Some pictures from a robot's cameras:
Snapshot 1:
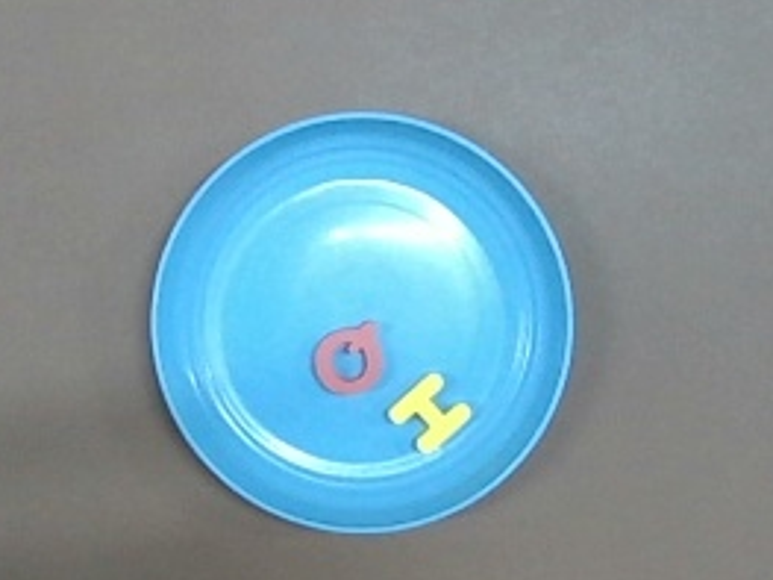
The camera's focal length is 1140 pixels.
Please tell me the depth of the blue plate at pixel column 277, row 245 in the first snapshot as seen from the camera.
about 55 centimeters
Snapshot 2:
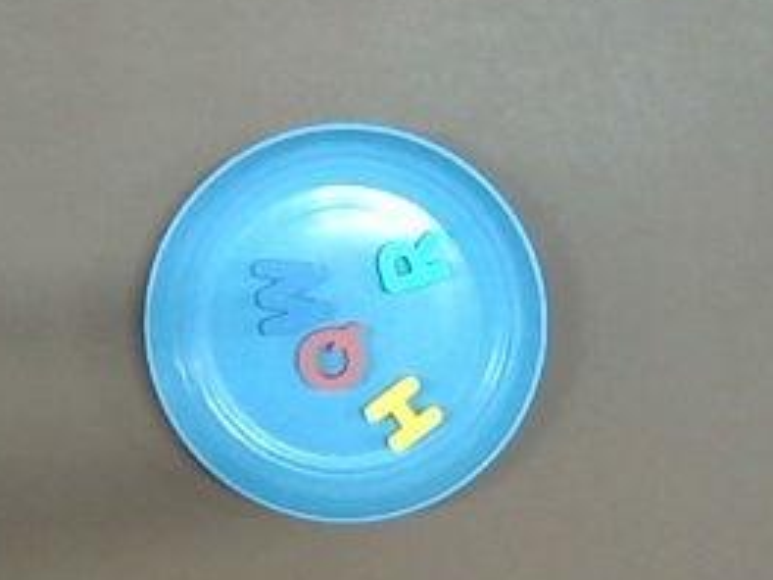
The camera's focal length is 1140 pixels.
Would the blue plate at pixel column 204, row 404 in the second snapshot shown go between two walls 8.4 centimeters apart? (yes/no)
no
